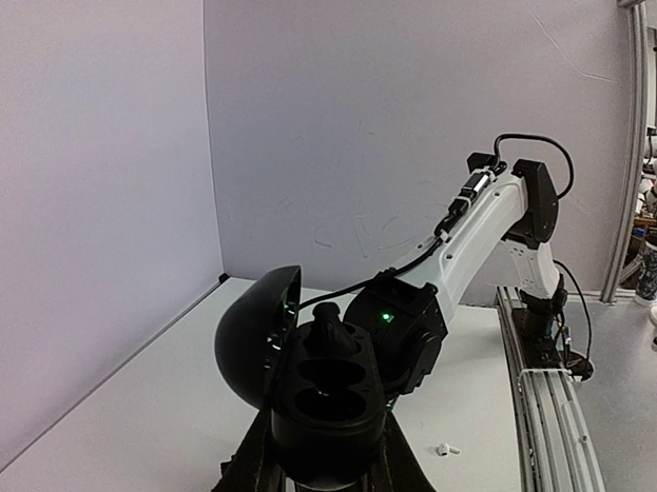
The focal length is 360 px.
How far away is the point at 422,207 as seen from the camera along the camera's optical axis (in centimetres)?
80.1

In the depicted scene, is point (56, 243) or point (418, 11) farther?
point (418, 11)

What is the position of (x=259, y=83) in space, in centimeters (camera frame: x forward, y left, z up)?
(79.8, 16.5, 39.2)

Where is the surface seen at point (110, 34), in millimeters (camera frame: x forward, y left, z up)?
(503, 407, 394)

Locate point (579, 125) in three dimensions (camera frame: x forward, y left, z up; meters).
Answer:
(0.629, -0.554, 0.260)

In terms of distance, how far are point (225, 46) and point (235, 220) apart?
18.28 inches

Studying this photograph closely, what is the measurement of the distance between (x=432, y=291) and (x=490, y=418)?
33.7 centimetres

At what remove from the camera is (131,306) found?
66.2cm

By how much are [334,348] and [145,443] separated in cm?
51.9

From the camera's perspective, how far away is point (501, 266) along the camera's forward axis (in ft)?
2.594

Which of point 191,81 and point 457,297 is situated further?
point 191,81

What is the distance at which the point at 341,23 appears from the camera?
2.282 feet

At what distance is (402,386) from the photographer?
0.277m

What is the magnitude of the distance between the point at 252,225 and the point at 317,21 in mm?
544

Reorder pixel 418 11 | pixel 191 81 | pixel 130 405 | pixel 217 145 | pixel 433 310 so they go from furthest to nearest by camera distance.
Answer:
pixel 217 145 > pixel 191 81 > pixel 418 11 > pixel 130 405 > pixel 433 310

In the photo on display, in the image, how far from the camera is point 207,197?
0.911 meters

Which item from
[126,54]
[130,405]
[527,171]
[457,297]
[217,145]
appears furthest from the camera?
[217,145]

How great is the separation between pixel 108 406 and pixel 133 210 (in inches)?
15.10

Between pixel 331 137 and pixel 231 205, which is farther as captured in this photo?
pixel 231 205

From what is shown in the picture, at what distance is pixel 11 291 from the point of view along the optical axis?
0.391 m

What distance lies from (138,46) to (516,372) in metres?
0.961

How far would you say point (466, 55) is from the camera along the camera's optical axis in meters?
0.651

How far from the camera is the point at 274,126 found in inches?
32.59
